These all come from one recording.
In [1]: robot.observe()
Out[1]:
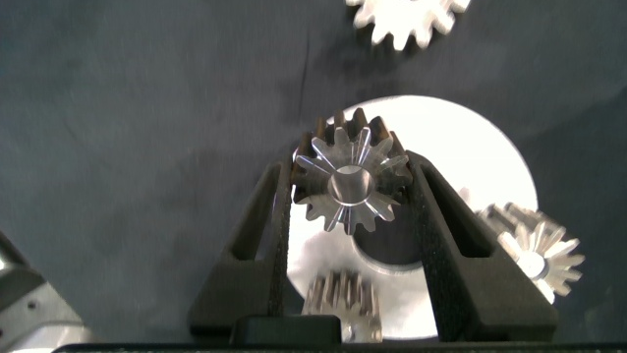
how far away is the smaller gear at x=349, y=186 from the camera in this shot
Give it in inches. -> 4.3 inches
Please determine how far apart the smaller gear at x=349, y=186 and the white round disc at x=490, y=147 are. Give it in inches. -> 3.5 inches
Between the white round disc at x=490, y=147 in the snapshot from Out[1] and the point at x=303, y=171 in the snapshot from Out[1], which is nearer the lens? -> the point at x=303, y=171 in the snapshot from Out[1]
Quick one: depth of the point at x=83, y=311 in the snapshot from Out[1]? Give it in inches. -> 8.8 inches
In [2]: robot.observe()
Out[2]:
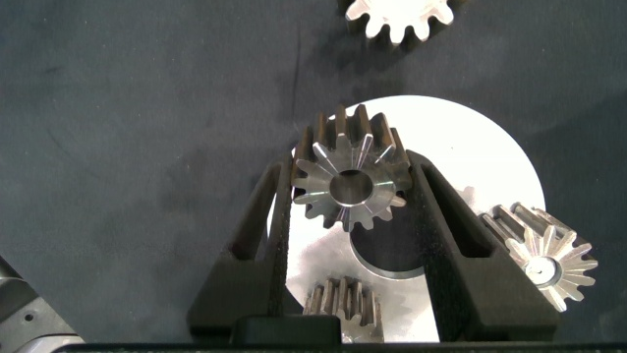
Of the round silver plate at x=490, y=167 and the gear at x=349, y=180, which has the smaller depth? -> the gear
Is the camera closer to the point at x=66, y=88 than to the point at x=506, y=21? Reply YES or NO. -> NO
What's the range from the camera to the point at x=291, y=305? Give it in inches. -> 7.4 inches
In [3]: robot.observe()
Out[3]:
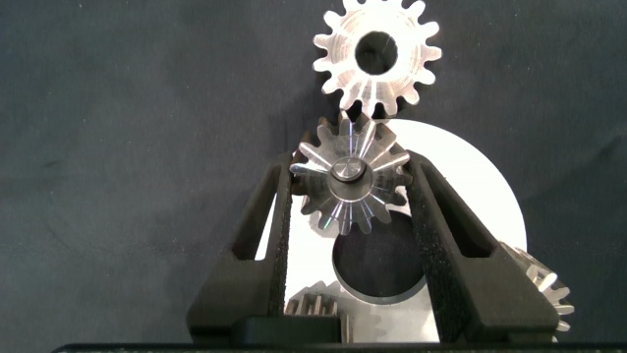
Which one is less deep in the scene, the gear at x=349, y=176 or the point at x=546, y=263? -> the gear at x=349, y=176
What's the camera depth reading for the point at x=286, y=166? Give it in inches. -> 4.3 inches
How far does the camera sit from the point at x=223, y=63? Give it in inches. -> 6.2 inches
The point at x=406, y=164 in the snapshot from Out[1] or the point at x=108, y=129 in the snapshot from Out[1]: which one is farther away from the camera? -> the point at x=108, y=129 in the snapshot from Out[1]
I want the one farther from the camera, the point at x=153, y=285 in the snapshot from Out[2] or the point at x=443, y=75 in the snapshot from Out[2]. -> the point at x=153, y=285 in the snapshot from Out[2]
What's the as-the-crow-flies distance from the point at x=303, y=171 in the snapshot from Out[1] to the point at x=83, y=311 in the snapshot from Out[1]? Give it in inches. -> 8.4 inches
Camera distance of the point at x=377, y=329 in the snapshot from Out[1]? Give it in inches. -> 6.4 inches
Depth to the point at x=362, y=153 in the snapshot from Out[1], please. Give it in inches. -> 4.1 inches
